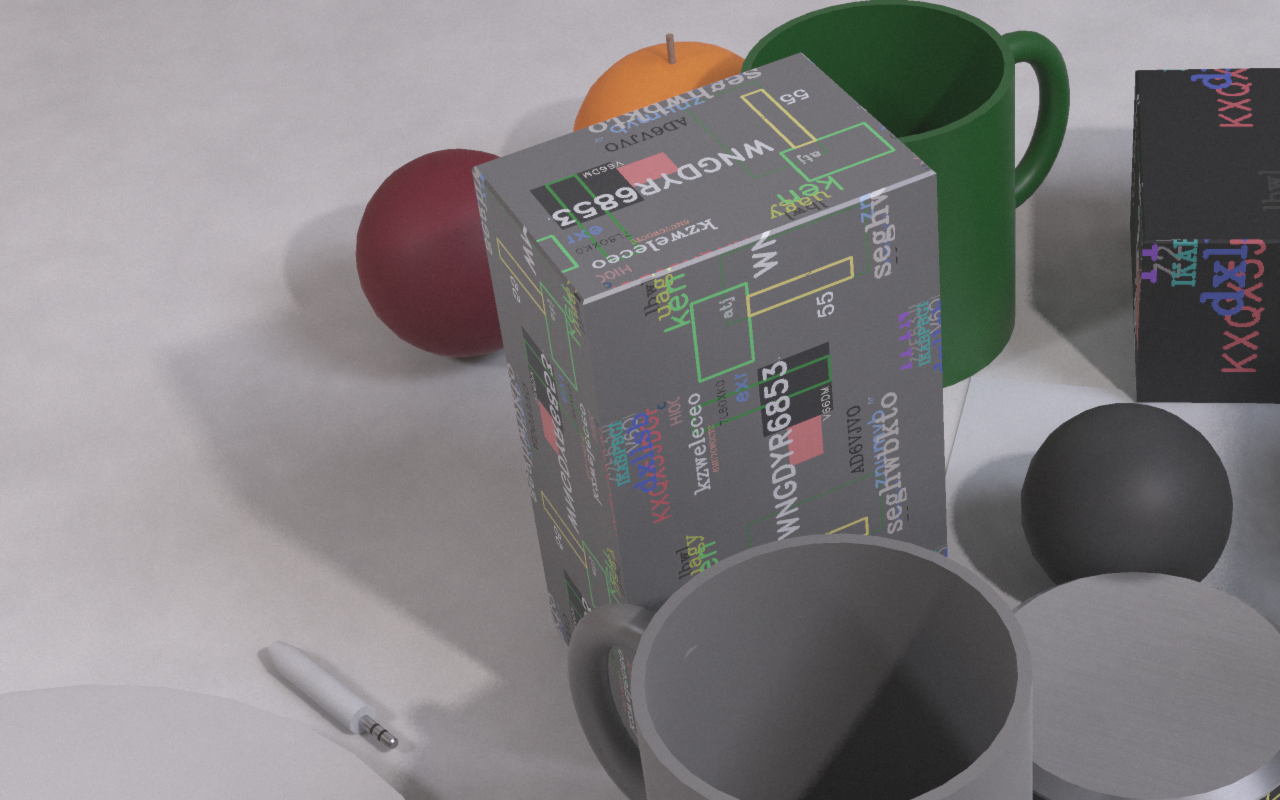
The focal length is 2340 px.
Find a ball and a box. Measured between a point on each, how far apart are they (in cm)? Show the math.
Ball: pixel (430, 256), depth ≈ 72.3 cm
Box: pixel (718, 336), depth ≈ 54.3 cm
Offset across the image ≈ 8.8 cm
Depth offset = 72.3 - 54.3 = 18.0 cm
Total distance = √(offset across the image² + depth offset²) = √(8.8² + 18.0²) = 20.0 cm
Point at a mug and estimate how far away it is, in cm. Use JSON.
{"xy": [814, 680], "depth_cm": 55.9}
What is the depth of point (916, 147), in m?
0.67
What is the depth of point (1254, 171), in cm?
69.6
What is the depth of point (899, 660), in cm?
55.0
